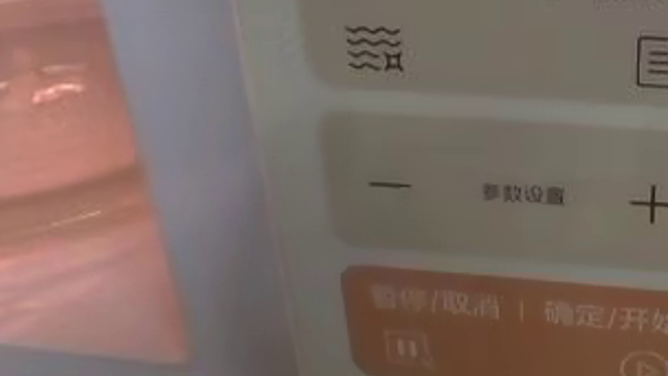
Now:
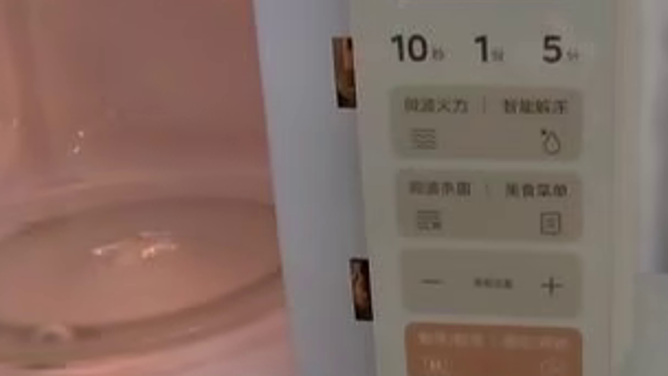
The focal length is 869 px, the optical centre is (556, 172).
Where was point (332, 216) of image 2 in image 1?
[168, 37]
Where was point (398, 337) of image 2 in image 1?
[329, 290]
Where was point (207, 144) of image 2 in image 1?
out of view
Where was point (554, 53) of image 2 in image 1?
out of view
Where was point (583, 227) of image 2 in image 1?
out of view
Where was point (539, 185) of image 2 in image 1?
out of view
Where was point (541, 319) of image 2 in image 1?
[627, 274]
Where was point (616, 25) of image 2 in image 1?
out of view
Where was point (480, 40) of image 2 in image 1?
out of view
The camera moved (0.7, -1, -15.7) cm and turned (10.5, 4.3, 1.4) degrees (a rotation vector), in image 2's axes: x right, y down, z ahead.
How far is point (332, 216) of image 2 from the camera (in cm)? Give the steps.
Match in image 1: (168, 37)
Lens distortion: small
Corrected for the turn = (168, 37) rotated by (-10.5, -4.3, -1.4) degrees = (90, 206)
Parallax in x = 90 − 332 = -242 px
Pixels from centre = 90 − 556 = -466 px
Depth = (focal length × move right − pixels from centre × move ahead) ÷ parallax = (869 × 0.7 − (-466) × (-15.7)) ÷ (-242) = (608.3 − 7316.2) ÷ (-242) = -6707.9 ÷ (-242) = 27.7 cm
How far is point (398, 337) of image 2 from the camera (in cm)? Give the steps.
Match in image 1: (329, 290)
Lens distortion: small
Corrected for the turn = (329, 290) rotated by (-10.5, -4.3, -1.4) degrees = (251, 470)
Parallax in x = 251 − 398 = -147 px
Pixels from centre = 251 − 556 = -305 px
Depth = (focal length × move right − pixels from centre × move ahead) ÷ parallax = (869 × 0.7 − (-305) × (-15.7)) ÷ (-147) = (608.3 − 4788.5) ÷ (-147) = -4180.2 ÷ (-147) = 28.4 cm
